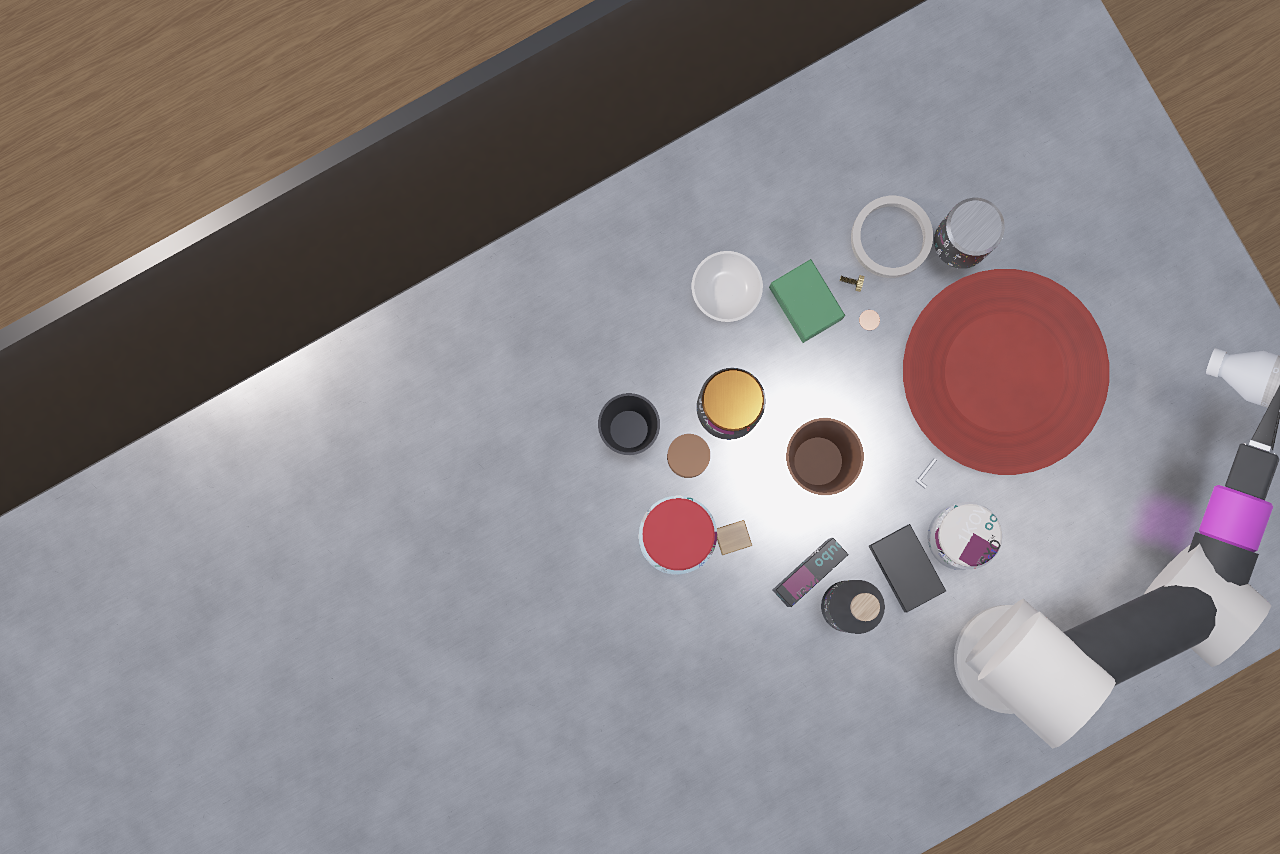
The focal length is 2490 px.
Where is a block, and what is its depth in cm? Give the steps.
Location: (806, 301)
Endpoints: (789, 272), (824, 330)
Apparent size = sqrt((824 - 789)^2 + (330 - 272)^2) = 68 px
Actual size: about 7.8 cm
Depth = focal length * actual size / apparent size = 2490 * 7.8 / 68 = 285.6 cm
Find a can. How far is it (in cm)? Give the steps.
Location: (969, 233)
Endpoints: (949, 213), (989, 253)
Apparent size = sqrt((989 - 949)^2 + (253 - 213)^2) = 57 px
Actual size: about 6.4 cm
Depth = focal length * actual size / apparent size = 2490 * 6.4 / 57 = 279.6 cm
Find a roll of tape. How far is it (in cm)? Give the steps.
Location: (910, 209)
Endpoints: (862, 265), (920, 207)
Apparent size = sqrt((920 - 862)^2 + (265 - 207)^2) = 82 px
Actual size: about 9.7 cm
Depth = focal length * actual size / apparent size = 2490 * 9.7 / 82 = 294.5 cm
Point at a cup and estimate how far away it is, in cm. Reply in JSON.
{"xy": [825, 456], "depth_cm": 290.8}
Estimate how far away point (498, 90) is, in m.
2.786
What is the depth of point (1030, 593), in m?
2.902
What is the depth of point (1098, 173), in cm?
293.6
